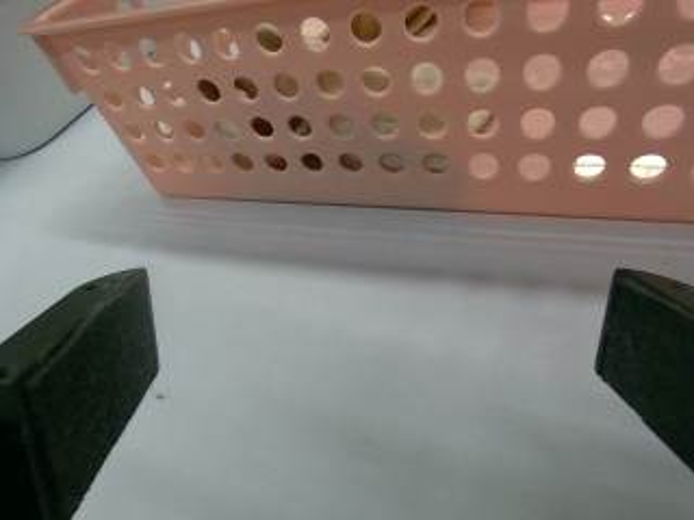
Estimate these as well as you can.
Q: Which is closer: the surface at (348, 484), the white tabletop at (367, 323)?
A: It looks like the surface at (348, 484) is nearer.
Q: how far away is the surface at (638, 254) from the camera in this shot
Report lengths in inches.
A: It's roughly 5.6 inches from the lens.
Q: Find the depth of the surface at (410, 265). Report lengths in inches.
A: I'd say 6.3 inches.
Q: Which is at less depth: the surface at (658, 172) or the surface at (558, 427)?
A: It's the surface at (558, 427).
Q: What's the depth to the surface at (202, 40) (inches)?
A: Depth: 5.6 inches.
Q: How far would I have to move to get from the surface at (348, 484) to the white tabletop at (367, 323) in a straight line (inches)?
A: Estimated: 1.9 inches.
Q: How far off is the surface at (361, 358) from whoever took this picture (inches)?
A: 5.5 inches, roughly.
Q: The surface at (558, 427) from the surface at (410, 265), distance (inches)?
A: Roughly 2.6 inches.
